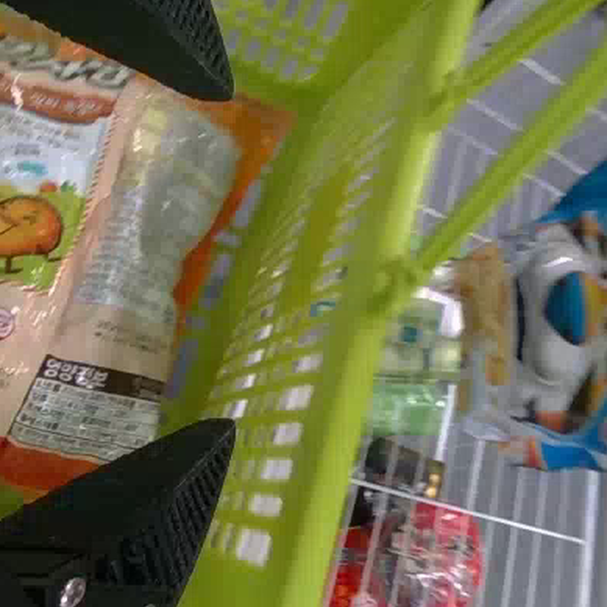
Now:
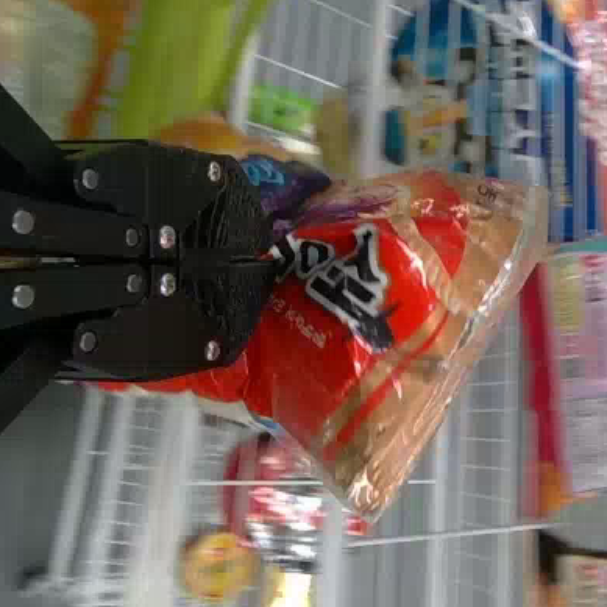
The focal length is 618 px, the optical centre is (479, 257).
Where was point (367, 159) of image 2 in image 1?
out of view
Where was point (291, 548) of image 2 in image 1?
out of view
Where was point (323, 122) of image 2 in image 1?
[471, 278]
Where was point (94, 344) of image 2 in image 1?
on the gripper
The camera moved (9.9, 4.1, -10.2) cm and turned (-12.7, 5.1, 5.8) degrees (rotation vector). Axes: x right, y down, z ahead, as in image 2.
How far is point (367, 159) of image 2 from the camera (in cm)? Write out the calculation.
Match in image 1: out of view, so can't triangulate
Depth by eye ≈ 33.2 cm
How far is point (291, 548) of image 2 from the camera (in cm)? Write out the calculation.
Match in image 1: out of view, so can't triangulate
Depth by eye ≈ 58.5 cm
